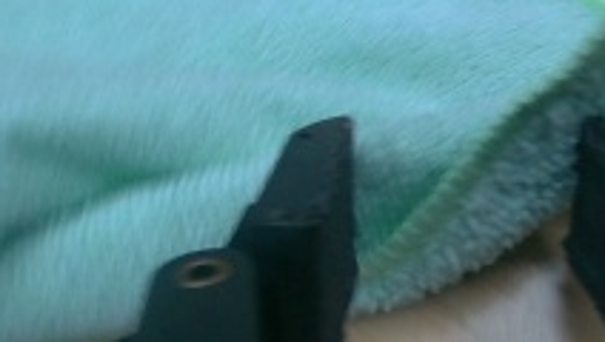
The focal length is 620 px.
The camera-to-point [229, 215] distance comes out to 0.114 meters.
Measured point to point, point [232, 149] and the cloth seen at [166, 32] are 0.058 meters apart.
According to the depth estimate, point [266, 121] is 0.130 meters from the camera.
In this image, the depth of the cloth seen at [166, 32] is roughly 0.173 meters.
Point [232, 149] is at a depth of 0.130 meters.
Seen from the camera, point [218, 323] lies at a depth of 0.064 meters.
